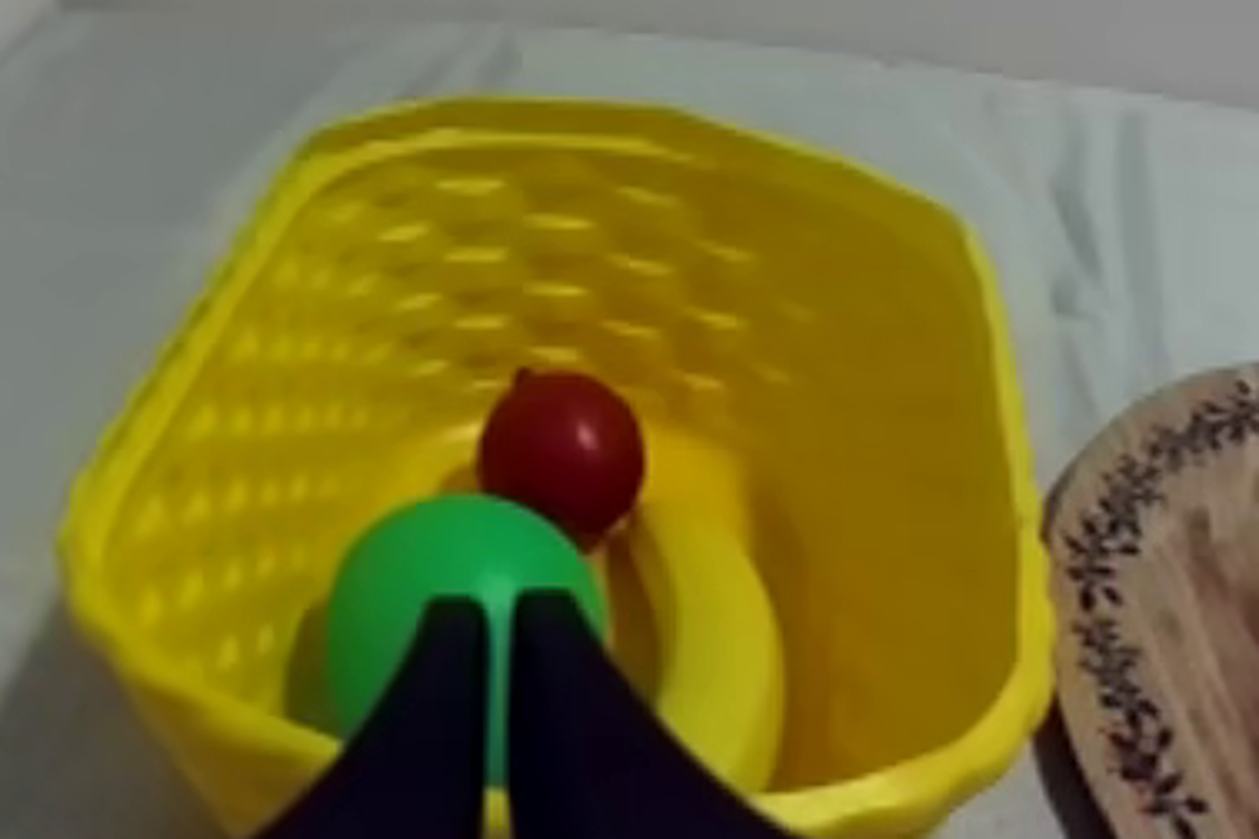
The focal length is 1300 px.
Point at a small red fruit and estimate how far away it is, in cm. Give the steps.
Pixel: (557, 444)
Endpoints: (494, 407), (637, 491)
Size in pixels = √((637 − 494)² + (491 − 407)²) = 166 px
Physical size ≈ 4.8 cm
Distance = focal length × physical size ÷ size in pixels = 1300 × 4.8 ÷ 166 = 37.6 cm
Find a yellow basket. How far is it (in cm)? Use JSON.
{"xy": [487, 234], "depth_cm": 39.8}
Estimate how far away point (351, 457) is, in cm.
38.6
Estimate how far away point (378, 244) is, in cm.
38.7
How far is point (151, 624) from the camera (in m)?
0.28
